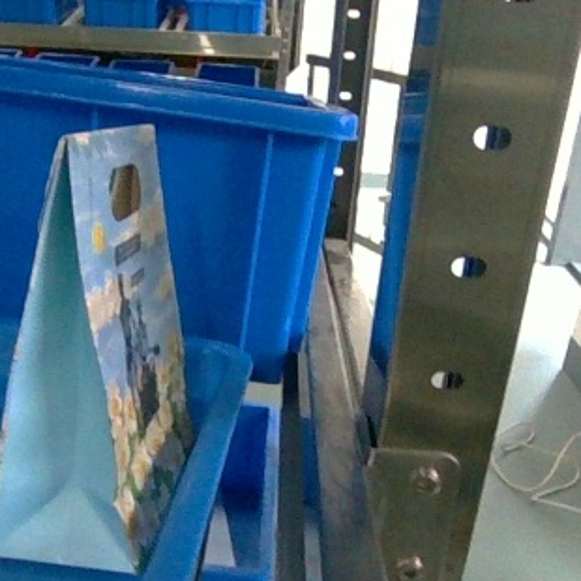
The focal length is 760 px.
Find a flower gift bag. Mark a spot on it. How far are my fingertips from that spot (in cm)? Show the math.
Where the fingertips would meet: at (307, 447), depth ~ 10.1 cm
Flower gift bag: at (98, 428), depth ~ 26.1 cm
Ahead = object depth - fingertip depth = 26.1 - 10.1 = 16.0 cm
Right of the fingertips ~ -5.8 cm
Down from the fingertips ~ 3.0 cm
Straight-line distance = sqrt(ahead**2 + right**2 + down**2) = sqrt(16.0**2 + (-5.8)**2 + 3.0**2) = 17.3 cm
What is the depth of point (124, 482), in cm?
26.8
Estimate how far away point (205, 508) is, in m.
0.27
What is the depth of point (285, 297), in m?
0.45
